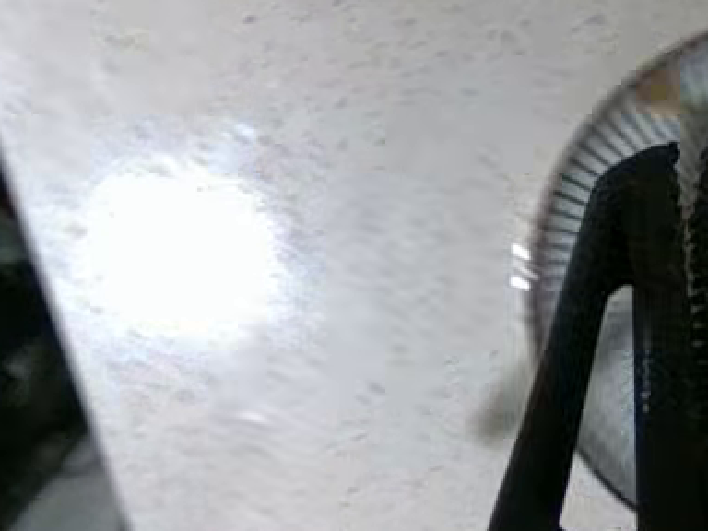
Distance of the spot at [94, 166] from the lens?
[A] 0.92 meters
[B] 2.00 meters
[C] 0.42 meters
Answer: C
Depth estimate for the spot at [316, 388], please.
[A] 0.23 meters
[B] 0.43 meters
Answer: B
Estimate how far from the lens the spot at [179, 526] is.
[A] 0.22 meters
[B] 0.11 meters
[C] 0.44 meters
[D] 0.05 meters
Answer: C
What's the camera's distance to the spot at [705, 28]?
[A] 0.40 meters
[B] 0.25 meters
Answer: A
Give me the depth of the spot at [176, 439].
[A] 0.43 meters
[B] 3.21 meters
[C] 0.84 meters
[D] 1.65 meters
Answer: A
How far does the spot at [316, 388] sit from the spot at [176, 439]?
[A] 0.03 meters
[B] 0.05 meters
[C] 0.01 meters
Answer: B
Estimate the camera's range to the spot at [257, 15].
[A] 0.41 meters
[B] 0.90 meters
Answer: A
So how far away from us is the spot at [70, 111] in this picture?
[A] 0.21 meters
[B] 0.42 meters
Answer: B
